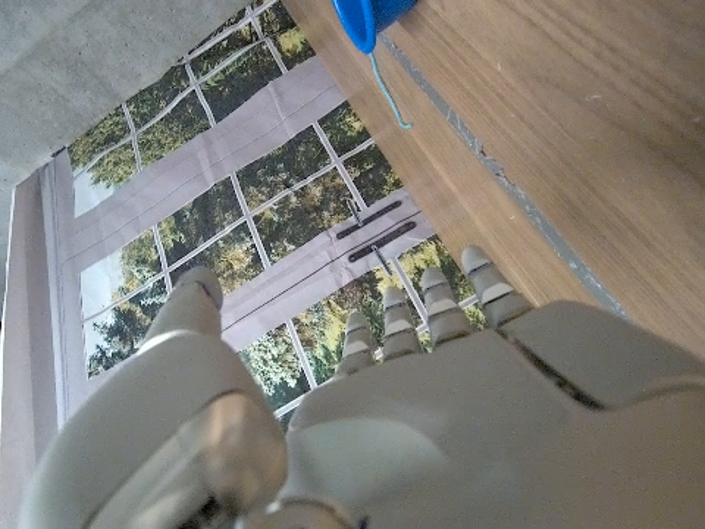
[request] Report the depth value at the spot at pixel <254, 180>.
1. 26.3 inches
2. 5.5 inches
3. 12.1 inches
4. 2.5 inches
[reply] 1.
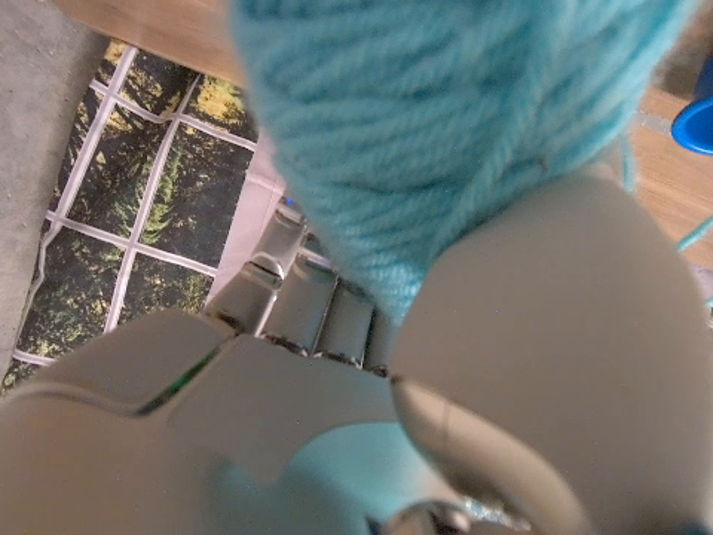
[request] Report the depth value at the spot at pixel <103, 67>.
1. 21.7 inches
2. 12.5 inches
[reply] 1.
